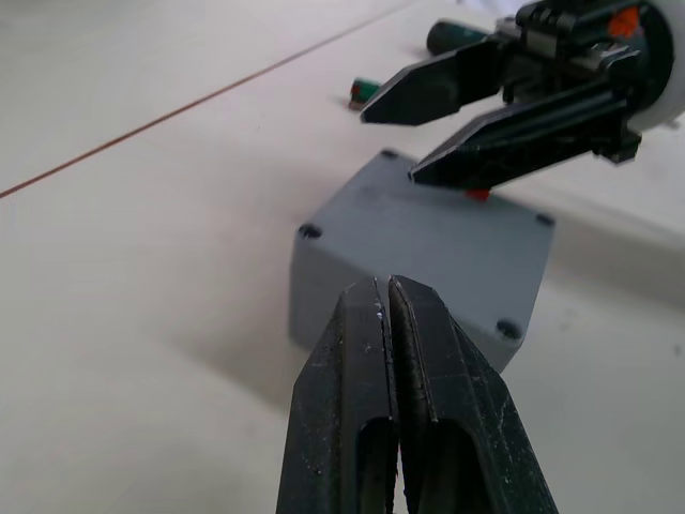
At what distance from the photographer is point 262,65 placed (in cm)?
34.6

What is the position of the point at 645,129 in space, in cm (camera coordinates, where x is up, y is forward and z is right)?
(5.4, 18.0, 13.2)

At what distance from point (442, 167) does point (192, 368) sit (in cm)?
11.7

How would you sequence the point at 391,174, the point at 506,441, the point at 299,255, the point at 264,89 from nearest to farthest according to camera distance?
the point at 506,441, the point at 299,255, the point at 391,174, the point at 264,89

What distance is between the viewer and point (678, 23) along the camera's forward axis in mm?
156

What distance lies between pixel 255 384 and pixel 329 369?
0.095 meters

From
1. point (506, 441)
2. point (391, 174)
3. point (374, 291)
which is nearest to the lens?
point (506, 441)

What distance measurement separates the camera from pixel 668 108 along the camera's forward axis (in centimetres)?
17.0

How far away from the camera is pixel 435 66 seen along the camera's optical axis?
0.190m

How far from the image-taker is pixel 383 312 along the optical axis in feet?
0.249

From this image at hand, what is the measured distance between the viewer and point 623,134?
15.3 centimetres

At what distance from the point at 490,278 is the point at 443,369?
8.0 cm

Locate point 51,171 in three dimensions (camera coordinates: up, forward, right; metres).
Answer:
(0.042, 0.214, -0.149)

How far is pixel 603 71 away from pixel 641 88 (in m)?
0.027

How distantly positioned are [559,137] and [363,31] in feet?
1.203

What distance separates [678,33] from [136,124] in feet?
0.890

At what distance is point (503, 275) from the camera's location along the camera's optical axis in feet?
0.450

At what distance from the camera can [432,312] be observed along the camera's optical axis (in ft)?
0.245

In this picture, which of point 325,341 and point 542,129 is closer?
point 325,341

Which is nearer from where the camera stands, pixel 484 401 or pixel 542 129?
pixel 484 401

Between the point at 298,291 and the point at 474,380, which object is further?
the point at 298,291

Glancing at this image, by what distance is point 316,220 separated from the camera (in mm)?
143

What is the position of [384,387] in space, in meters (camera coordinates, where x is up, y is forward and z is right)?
(-0.019, 0.061, 0.006)
